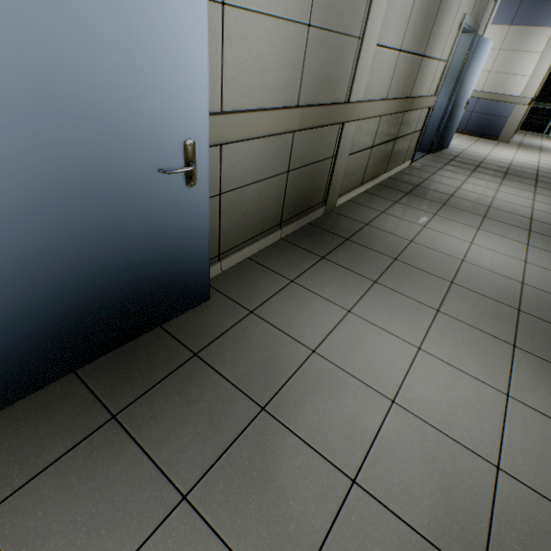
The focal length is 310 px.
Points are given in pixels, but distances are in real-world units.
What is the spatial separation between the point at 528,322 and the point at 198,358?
8.01 feet

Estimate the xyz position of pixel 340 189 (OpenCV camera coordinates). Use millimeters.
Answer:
(777, -1037, 3749)

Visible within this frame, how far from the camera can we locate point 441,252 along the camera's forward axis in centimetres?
315

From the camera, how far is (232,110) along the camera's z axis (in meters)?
1.82

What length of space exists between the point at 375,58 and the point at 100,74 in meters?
2.91

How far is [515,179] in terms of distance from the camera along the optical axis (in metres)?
5.83

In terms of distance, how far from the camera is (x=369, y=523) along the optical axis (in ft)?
4.00

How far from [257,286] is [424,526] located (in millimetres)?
1606

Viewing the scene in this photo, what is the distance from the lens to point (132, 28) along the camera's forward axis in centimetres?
106

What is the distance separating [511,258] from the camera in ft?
10.6

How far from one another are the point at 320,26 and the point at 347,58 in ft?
1.83

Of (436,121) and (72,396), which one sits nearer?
(72,396)

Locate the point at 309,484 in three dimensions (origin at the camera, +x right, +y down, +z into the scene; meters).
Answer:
(0.14, 0.88, 1.30)

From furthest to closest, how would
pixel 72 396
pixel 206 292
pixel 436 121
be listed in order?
pixel 436 121 > pixel 206 292 > pixel 72 396

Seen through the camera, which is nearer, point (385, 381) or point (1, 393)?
point (1, 393)

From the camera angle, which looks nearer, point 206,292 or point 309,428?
point 309,428

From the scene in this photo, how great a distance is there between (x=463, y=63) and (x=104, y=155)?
714 cm

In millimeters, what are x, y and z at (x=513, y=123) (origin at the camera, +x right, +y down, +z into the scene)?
(6639, -4259, 8879)

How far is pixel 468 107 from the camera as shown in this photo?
30.6ft

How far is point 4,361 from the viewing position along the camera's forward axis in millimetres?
1250

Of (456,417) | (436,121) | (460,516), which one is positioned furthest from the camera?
(436,121)

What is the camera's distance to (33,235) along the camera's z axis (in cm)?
112

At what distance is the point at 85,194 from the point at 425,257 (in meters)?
2.87
